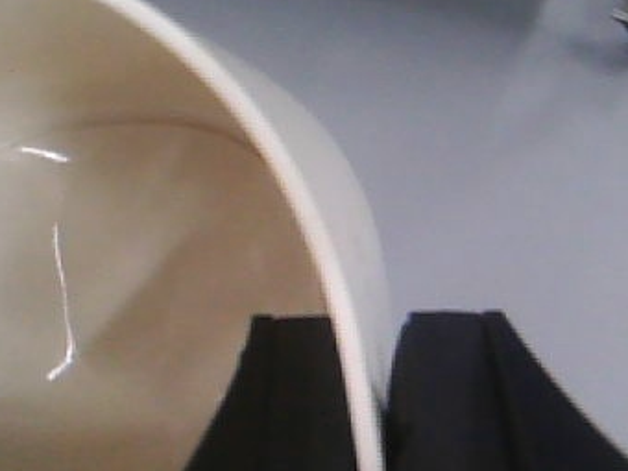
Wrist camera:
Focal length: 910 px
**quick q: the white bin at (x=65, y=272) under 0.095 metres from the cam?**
no

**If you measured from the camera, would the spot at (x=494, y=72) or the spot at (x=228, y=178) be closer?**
the spot at (x=228, y=178)

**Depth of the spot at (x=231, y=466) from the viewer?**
0.09 metres

